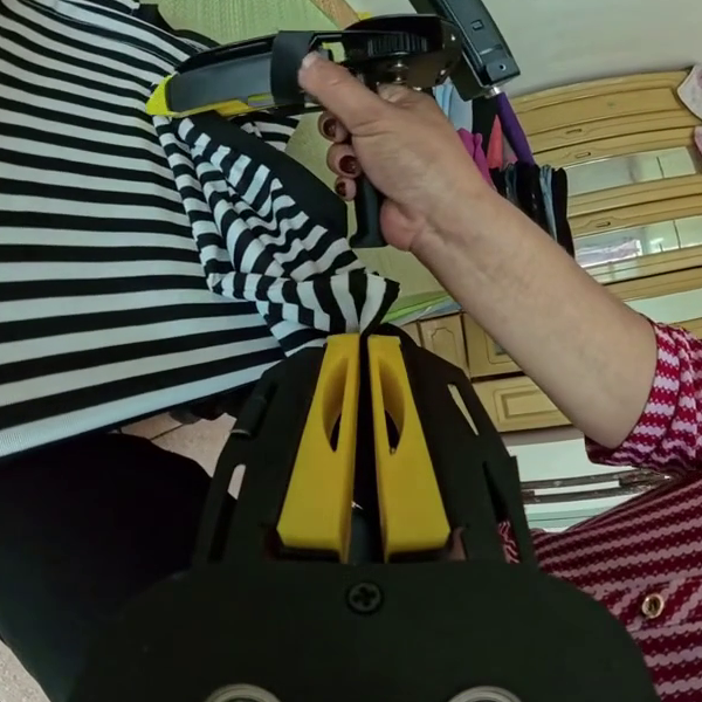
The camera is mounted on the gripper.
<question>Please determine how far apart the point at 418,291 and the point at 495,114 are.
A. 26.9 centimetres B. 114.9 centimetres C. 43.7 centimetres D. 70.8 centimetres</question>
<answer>B</answer>
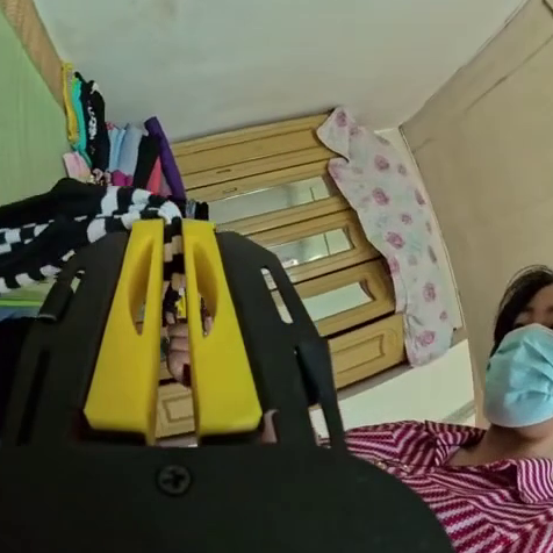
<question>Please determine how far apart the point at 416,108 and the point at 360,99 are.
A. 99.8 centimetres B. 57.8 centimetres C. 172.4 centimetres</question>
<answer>A</answer>
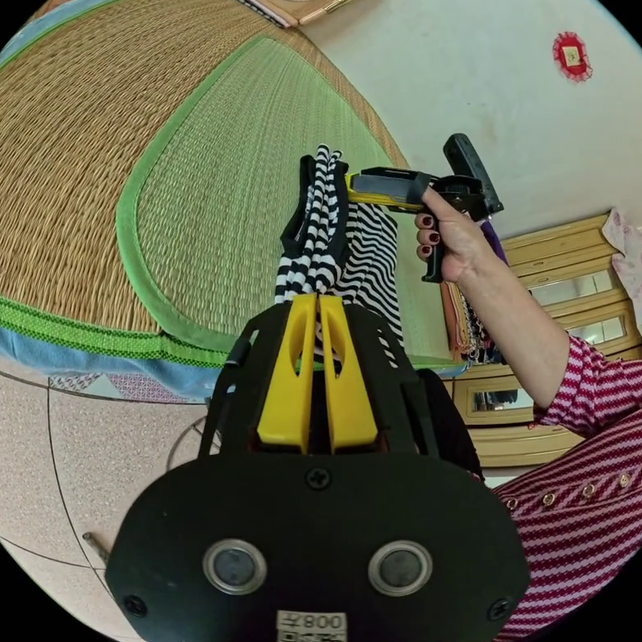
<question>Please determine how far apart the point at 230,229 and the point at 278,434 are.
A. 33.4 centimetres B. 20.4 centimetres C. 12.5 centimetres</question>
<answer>B</answer>
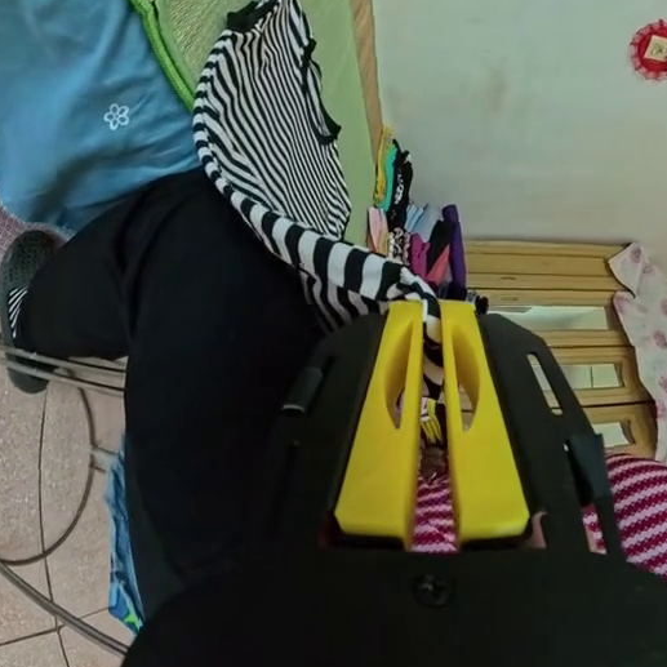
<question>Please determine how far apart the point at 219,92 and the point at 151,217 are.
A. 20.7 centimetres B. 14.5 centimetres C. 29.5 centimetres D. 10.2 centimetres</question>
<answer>B</answer>
